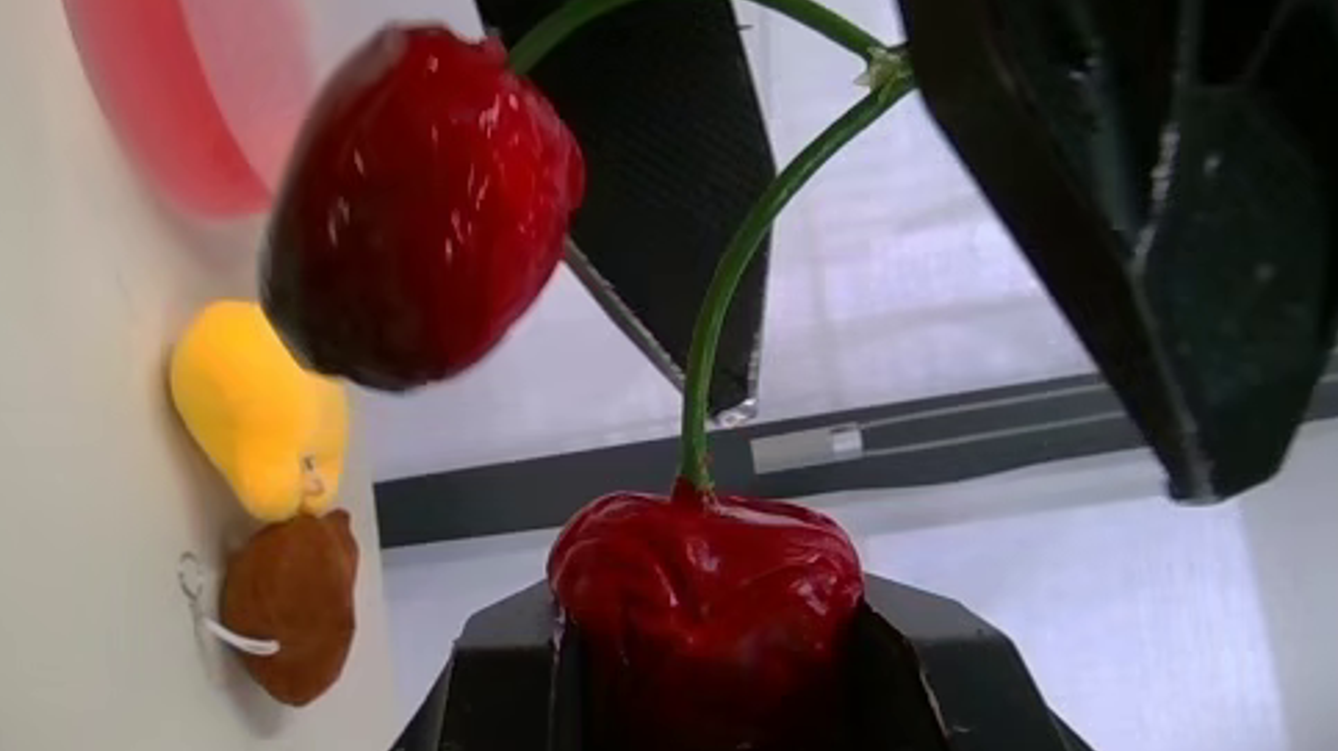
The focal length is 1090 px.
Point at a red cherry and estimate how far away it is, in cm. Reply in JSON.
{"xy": [433, 184], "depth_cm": 8.5}
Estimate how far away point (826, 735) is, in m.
0.086
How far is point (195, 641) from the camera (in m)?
0.416
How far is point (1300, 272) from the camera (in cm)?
6.8
